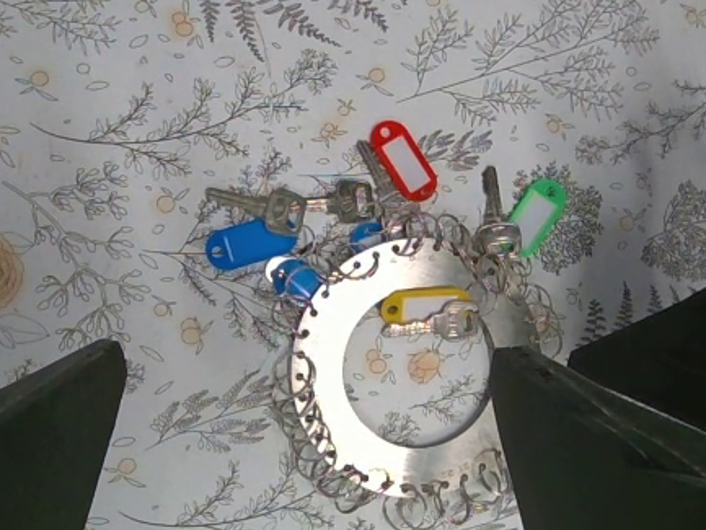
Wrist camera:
- Measuring horizontal pixel position from the image's left edge, is the blue-tagged key at pixel column 248, row 243 nearer to that edge than the yellow-tagged key at pixel column 408, row 305?
(A) yes (B) no
- (A)
- If this photo were mirrored horizontally, which would appear on the right, the blue-tagged key at pixel column 248, row 243 or the green tag at pixel column 538, row 211?
(A) the green tag (B) the blue-tagged key
- (B)
- Numbering them 1 and 2 from the left in this photo, which gets number 1, the green tag at pixel column 538, row 211 or the yellow-tagged key at pixel column 408, row 305?
(A) the green tag (B) the yellow-tagged key
- (B)
